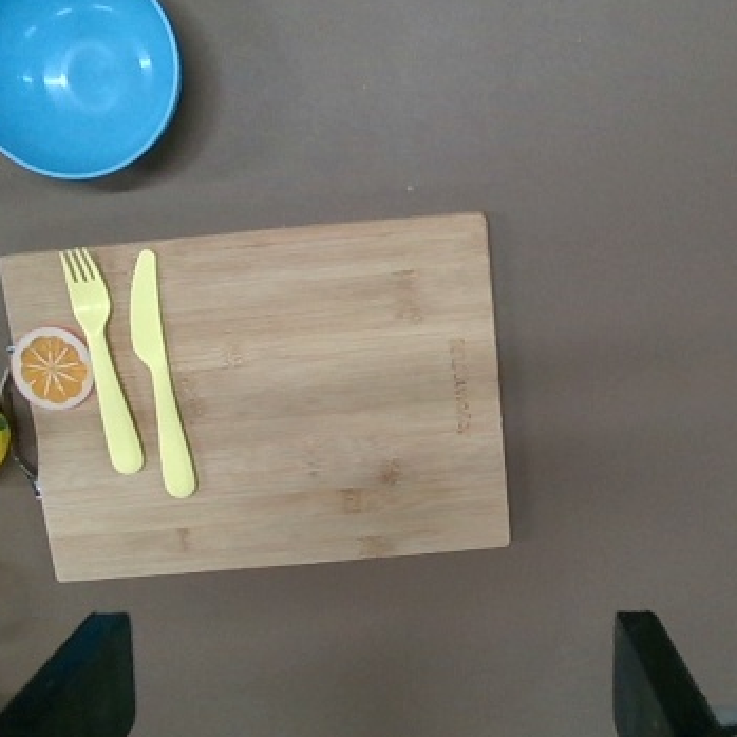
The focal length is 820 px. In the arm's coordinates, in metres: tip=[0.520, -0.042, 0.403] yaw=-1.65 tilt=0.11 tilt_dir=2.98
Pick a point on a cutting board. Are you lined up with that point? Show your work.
Cutting board: at (332, 345)
Spot straight below the gripper: (416, 296)
Gap right in the image ≈ -0.058 m
Gap up in the image ≈ -0.033 m
Image right, in the arm's axes = (cos(yaw), sin(yaw)) = (cos(-1.65), sin(-1.65)) = (-0.079, -0.997)
Image up, in the arm's axes = (-sin(yaw), cos(yaw)) = (0.997, -0.079)
Move = gap right × image right + gap up × image up = -0.058 × (-0.079, -0.997) + (-0.033) × (0.997, -0.079) = (-0.028, 0.060) m
New position = tip + move = (0.520, -0.042) + (-0.028, 0.060) = (0.492, 0.018) m
Length of the move = √((-0.028)² + 0.060²) = 0.066 m
Lined up (within 0.02 m)? 0.066 ≥ 0.02, so no
